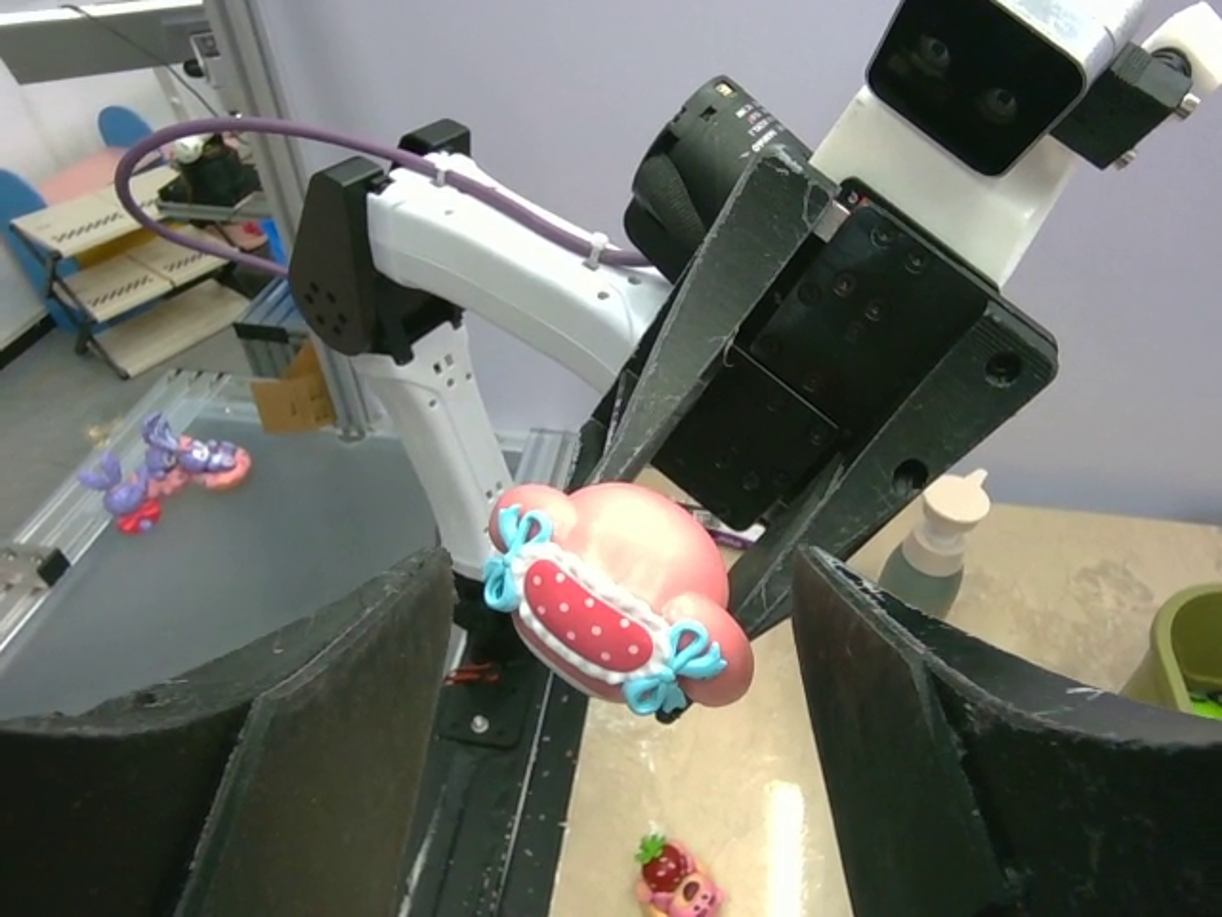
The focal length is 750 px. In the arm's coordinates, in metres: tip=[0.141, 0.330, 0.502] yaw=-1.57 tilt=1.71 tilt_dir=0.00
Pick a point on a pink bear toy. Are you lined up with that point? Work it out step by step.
Pink bear toy: pixel (608, 577)
Spot straight below the gripper: (618, 560)
Error right in the image ~ -0.002 m
Error up in the image ~ -0.016 m
Image right, in the arm's axes = (cos(yaw), sin(yaw)) = (cos(-1.57), sin(-1.57)) = (0.001, -1.000)
Image up, in the arm's axes = (-sin(yaw), cos(yaw)) = (1.000, 0.001)
Move = error right * image right + error up * image up = -0.002 * (0.001, -1.000) + (-0.016) * (1.000, 0.001) = (-0.016, 0.002) m
Target = tip + move = (0.141, 0.330) + (-0.016, 0.002) = (0.125, 0.332) m
Length of the move = sqrt((-0.016)**2 + 0.002**2) = 0.016 m
Lined up (within 0.02 m)? 0.016 < 0.02, so yes
